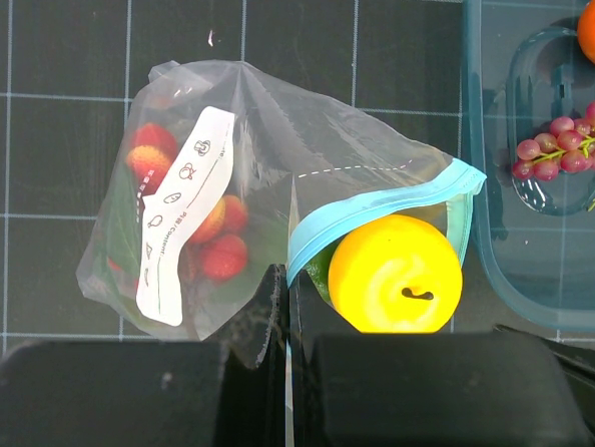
**For this image, determine the depth of the spot at [413, 289]. I need it in cm. Answer in JSON.**
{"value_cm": 21.5}

**how far away is the spot at [439, 40] from the camera in this shot
I need it in cm. Answer in JSON.**
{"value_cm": 37.4}

**Along the viewing direction, how far away is the spot at [511, 261] (cm)? Answer in JSON.**
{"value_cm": 38.0}

**The spot at [502, 46] is how far from the spot at [439, 40] (cm)? Answer in JSON.**
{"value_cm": 6.2}

**The spot at [544, 310] is how far from the camera (cm)? Answer in JSON.**
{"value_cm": 35.5}

**What's the distance from my viewpoint to the spot at [85, 106] (cm)? Answer in JSON.**
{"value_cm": 35.5}

**In this picture, how far from the camera is the spot at [502, 46] (cm)? Answer in JSON.**
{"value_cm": 37.7}

